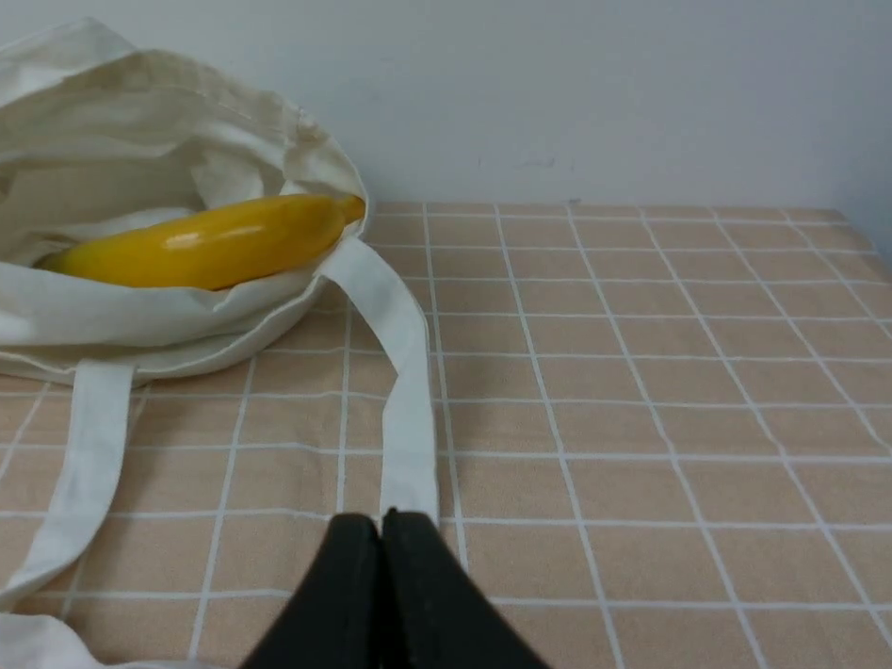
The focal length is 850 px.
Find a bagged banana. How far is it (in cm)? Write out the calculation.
Pixel: (202, 247)
Edge pixels: (194, 214), (214, 290)
Size in the image = √((214 − 194)² + (290 − 214)²) = 79 px
Physical size ≈ 3.9 cm
Depth = focal length × physical size ÷ size in the image = 850 × 3.9 ÷ 79 = 42.0 cm
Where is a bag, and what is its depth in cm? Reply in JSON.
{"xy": [15, 312], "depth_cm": 38.5}
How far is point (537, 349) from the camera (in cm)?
46.6
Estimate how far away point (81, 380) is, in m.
0.399
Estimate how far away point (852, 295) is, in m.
0.524
